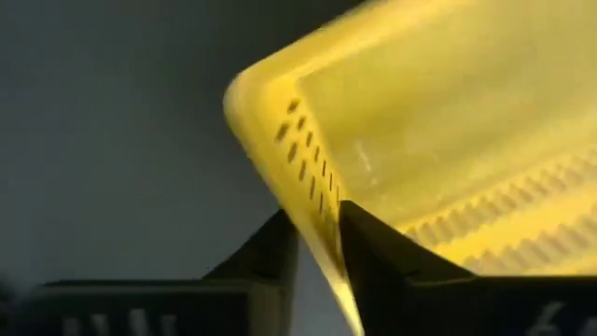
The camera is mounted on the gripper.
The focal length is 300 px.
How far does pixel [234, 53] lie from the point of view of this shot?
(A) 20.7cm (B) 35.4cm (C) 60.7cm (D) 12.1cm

D

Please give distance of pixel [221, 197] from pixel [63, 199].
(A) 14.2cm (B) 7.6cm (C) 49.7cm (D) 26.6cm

B

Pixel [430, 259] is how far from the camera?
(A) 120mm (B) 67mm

B

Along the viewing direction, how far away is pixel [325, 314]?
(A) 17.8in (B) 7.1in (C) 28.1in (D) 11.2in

B

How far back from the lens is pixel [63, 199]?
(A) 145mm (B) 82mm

A

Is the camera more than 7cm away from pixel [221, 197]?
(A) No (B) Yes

B

